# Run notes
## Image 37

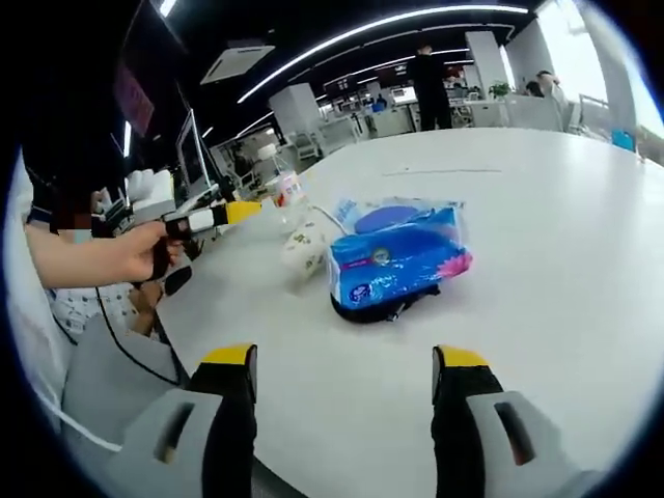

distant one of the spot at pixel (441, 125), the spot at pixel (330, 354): The spot at pixel (441, 125).
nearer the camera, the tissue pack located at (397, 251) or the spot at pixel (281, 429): The spot at pixel (281, 429).
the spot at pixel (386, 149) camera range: 76 cm.
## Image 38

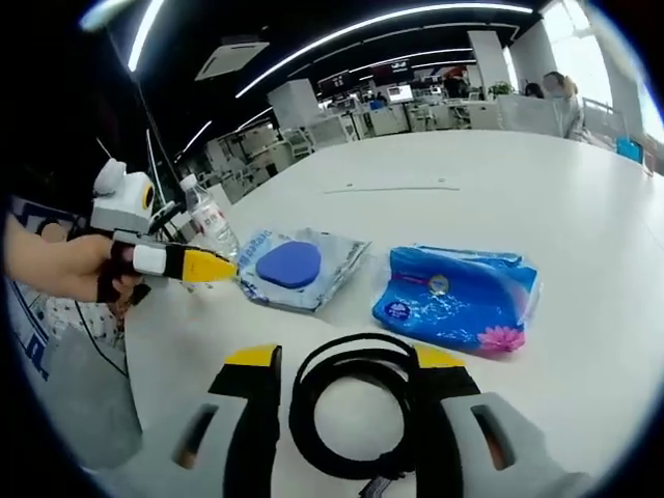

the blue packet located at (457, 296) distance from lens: 16 cm.
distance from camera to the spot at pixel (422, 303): 18 cm.
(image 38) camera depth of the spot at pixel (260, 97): 424 cm.
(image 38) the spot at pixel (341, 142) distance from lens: 255 cm.
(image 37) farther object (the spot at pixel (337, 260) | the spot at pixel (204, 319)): The spot at pixel (204, 319).
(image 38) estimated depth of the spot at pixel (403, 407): 12 cm.
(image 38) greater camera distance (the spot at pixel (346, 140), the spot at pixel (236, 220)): The spot at pixel (346, 140).
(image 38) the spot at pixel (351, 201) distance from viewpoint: 40 cm.
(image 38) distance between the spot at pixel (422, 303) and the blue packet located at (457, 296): 3 cm.
